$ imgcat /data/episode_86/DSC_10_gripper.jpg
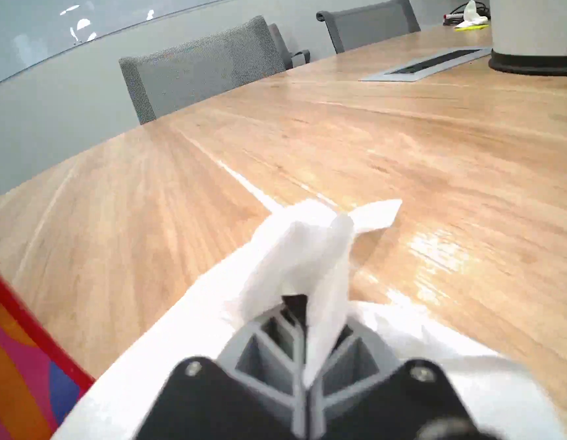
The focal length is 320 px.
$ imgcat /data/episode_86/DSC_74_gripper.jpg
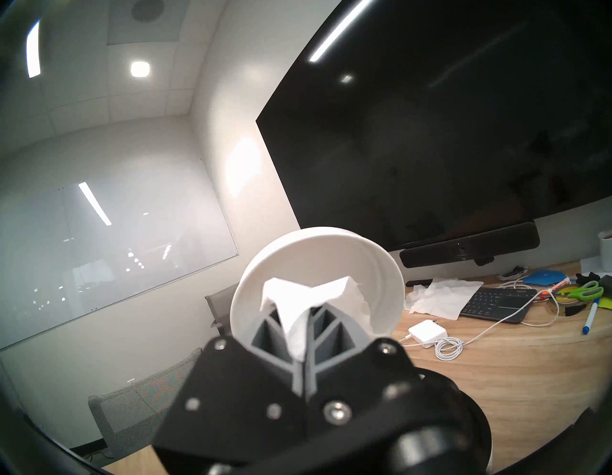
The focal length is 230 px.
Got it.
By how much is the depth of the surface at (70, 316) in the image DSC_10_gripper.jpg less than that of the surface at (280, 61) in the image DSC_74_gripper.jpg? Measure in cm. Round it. 107
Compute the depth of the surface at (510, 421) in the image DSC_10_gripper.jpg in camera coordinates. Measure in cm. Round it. 6
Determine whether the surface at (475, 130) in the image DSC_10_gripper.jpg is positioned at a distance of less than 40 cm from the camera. Yes.
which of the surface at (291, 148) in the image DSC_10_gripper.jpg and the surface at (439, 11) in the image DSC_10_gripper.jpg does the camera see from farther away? surface at (439, 11) in the image DSC_10_gripper.jpg
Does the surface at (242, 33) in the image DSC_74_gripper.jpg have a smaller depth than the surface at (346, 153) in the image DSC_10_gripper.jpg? No.
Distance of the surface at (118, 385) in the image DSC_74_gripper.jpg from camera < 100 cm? No.
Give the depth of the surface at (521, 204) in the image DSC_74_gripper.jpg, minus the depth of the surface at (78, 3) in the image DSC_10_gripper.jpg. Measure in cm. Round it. -134
